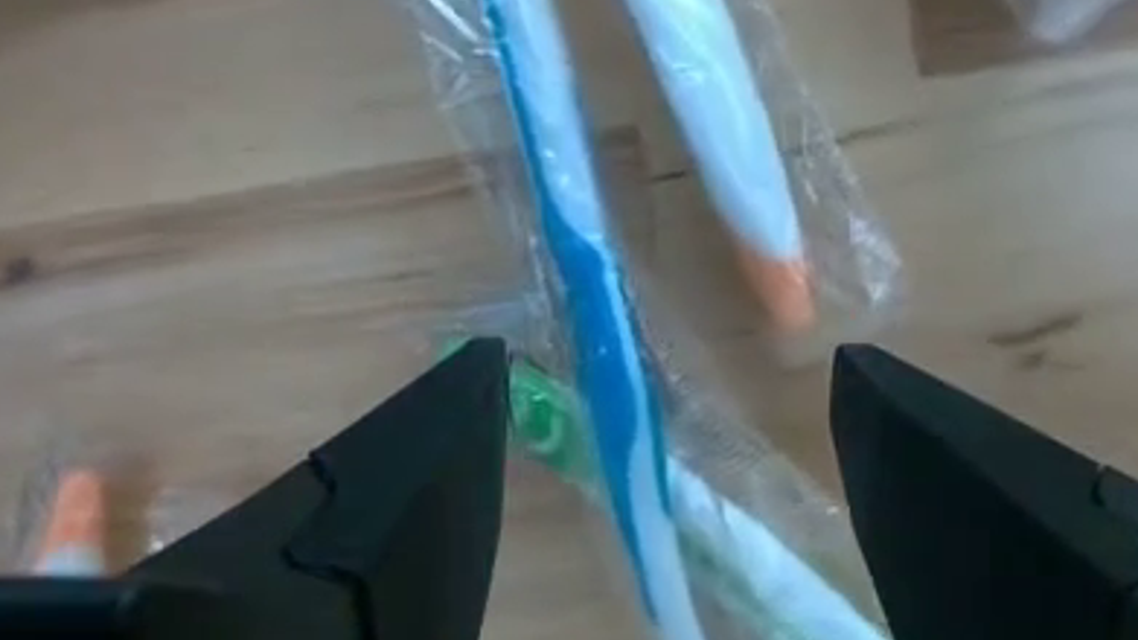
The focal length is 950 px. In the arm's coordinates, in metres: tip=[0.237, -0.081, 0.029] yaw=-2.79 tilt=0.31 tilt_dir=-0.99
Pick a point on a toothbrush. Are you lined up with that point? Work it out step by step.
Toothbrush: pixel (682, 21)
Going straight down, the gripper lands at: (660, 351)
Error right in the picture ≈ 0.003 m
Error up in the picture ≈ 0.046 m
Picture right, in the arm's axes = (cos(yaw), sin(yaw)) = (cos(-2.79), sin(-2.79)) = (-0.939, -0.344)
Picture up, in the arm's axes = (-sin(yaw), cos(yaw)) = (0.344, -0.939)
Move = error right · picture right + error up · picture up = 0.003 · (-0.939, -0.344) + 0.046 · (0.344, -0.939) = (0.013, -0.044) m
Target = tip + move = (0.237, -0.081) + (0.013, -0.044) = (0.250, -0.125) m
Distance to move = √(0.013² + (-0.044)²) = 0.046 m
Lined up (within 0.02 m)? 0.046 ≥ 0.02, so no
